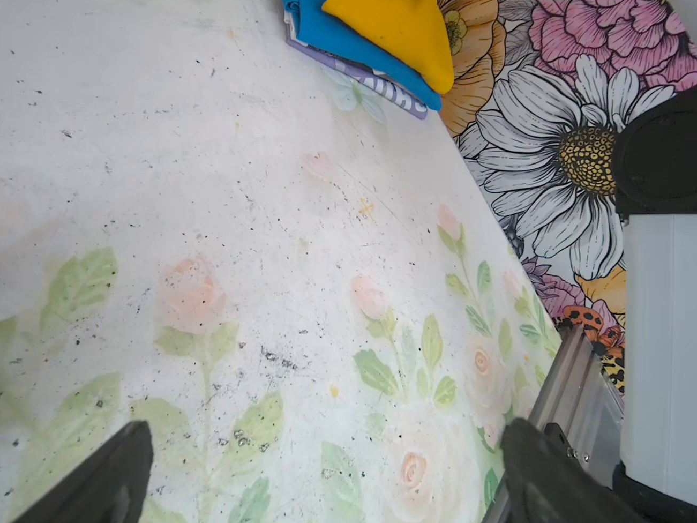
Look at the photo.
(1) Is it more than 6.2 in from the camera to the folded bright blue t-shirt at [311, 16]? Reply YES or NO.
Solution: YES
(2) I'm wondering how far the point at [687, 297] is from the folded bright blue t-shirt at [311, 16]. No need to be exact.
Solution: about 15 in
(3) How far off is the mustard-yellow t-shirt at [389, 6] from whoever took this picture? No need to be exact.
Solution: about 15 in
